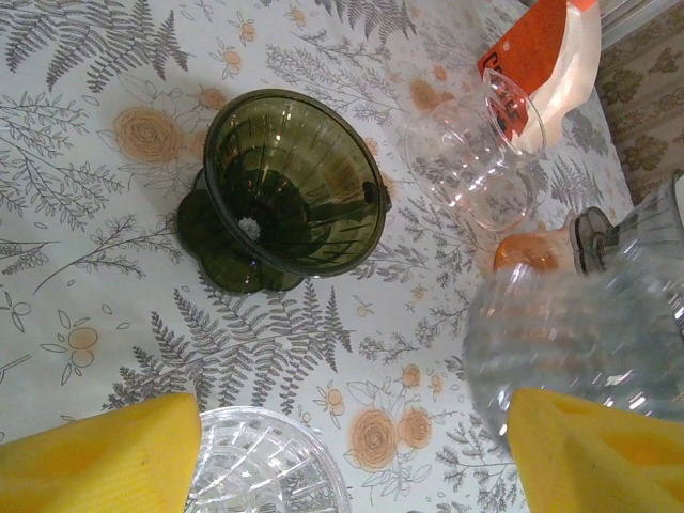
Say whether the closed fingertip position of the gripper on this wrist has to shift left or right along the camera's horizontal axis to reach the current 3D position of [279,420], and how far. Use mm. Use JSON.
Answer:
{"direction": "left", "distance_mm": 30}

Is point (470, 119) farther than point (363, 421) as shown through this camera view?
Yes

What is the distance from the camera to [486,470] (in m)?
0.343

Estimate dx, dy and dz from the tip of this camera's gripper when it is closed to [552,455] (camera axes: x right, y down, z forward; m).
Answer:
(0.035, 0.001, -0.020)

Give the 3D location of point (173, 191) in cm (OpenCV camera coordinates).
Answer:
(-10.8, -4.1, 26.1)

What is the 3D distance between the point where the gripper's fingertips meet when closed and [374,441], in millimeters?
220

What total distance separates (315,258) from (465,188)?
0.213 metres

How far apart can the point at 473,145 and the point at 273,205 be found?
19.0cm

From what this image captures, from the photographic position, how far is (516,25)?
476mm

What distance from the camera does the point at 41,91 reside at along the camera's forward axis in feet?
0.768

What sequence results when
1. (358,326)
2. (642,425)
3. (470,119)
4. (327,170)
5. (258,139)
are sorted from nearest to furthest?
1. (642,425)
2. (258,139)
3. (327,170)
4. (358,326)
5. (470,119)

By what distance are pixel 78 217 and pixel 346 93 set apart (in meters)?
0.245

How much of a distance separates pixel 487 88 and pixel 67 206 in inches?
12.63

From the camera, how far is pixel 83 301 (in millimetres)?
217

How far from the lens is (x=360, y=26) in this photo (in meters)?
0.417

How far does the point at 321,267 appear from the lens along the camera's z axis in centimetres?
21.0

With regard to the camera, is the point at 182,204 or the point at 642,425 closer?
the point at 642,425

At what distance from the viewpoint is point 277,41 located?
1.138 ft

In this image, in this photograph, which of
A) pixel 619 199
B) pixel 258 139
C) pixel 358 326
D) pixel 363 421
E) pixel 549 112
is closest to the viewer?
pixel 258 139

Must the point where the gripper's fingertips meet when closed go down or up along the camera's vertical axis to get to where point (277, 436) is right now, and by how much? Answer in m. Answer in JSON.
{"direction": "down", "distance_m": 0.045}

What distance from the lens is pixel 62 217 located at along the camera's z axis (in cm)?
22.3

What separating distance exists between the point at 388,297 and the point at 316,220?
101 millimetres

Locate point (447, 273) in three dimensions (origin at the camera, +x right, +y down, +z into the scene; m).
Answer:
(0.094, 0.015, 0.384)

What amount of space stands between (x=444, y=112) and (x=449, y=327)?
0.223 m

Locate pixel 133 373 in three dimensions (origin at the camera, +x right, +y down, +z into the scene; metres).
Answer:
(-0.114, 0.062, 0.221)

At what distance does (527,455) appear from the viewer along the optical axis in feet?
0.275
